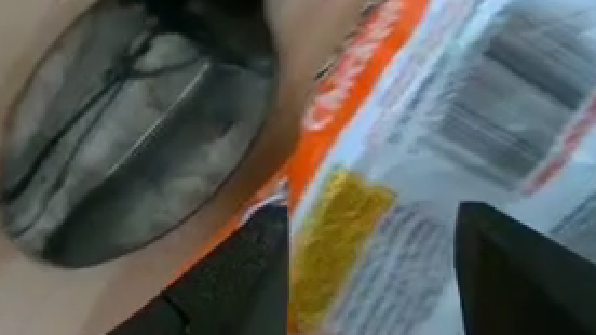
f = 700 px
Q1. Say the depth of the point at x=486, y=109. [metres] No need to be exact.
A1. About 0.12 m.

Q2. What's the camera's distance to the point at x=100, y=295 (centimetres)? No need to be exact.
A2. About 16 cm.

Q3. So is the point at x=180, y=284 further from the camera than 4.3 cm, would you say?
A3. Yes.

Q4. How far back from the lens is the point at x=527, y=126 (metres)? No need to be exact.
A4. About 0.12 m.

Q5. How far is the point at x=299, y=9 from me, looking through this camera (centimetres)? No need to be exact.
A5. About 15 cm.

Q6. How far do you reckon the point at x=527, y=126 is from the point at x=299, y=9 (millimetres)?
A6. About 58 mm.

